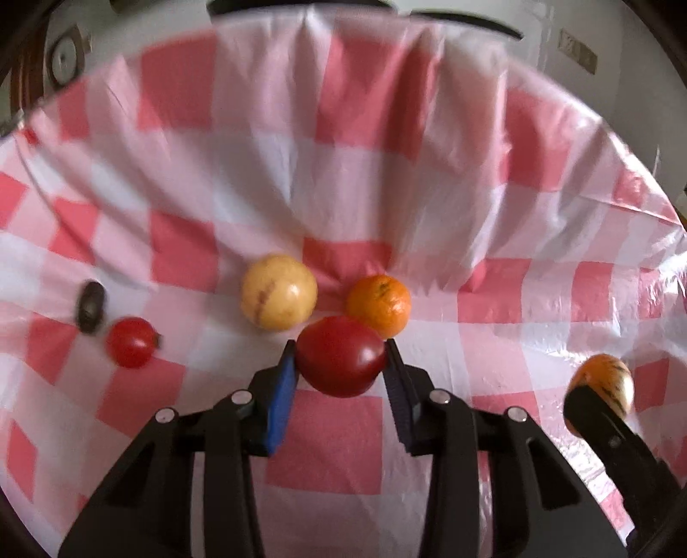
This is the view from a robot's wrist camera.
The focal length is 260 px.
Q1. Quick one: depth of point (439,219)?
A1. Around 13.4 cm.

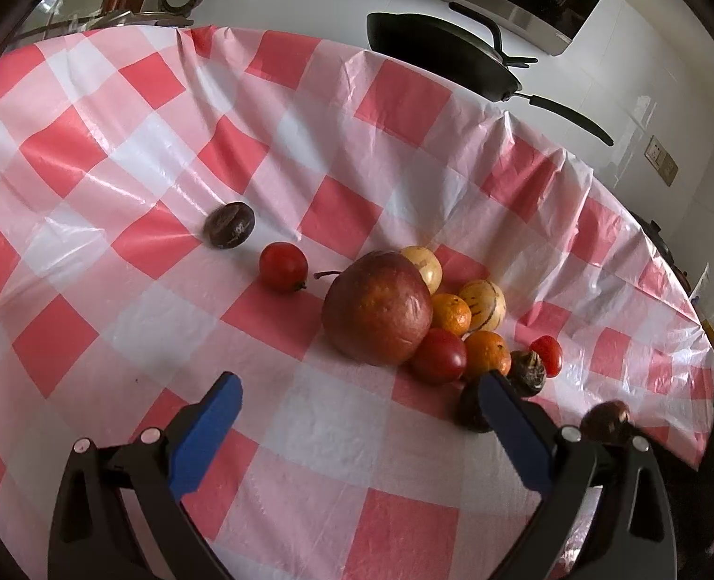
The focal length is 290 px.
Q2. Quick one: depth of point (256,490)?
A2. Around 10.0 cm.

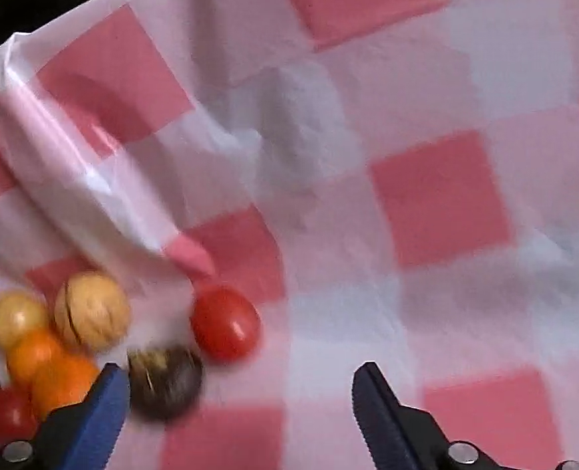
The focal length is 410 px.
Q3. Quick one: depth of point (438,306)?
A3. Around 17.7 cm.

